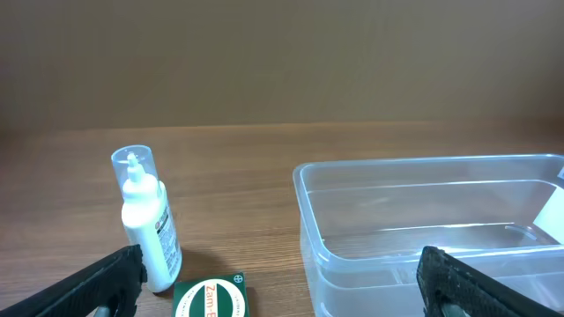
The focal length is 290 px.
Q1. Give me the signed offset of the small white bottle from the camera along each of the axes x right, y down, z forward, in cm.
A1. (-11.0, 4.2, 22.9)

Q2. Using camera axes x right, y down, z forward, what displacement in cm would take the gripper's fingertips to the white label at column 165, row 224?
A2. (-10.2, 2.3, 15.4)

